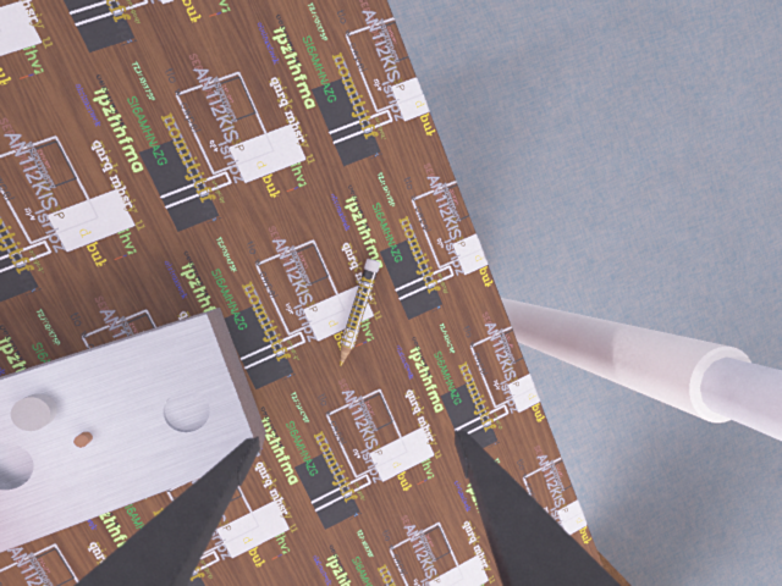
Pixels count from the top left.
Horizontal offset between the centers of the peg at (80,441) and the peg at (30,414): 0.04 m
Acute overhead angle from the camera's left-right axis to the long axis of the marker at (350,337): 72 deg
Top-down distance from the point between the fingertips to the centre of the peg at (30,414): 0.24 m
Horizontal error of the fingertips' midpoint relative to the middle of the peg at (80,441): 0.22 m
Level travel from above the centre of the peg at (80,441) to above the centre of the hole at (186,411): 0.08 m
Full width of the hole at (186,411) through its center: 0.04 m
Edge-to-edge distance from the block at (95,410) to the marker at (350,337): 0.09 m
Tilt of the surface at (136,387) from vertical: 90 deg
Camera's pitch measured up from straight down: 11 deg
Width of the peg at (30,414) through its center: 0.03 m
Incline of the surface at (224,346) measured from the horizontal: 89 deg
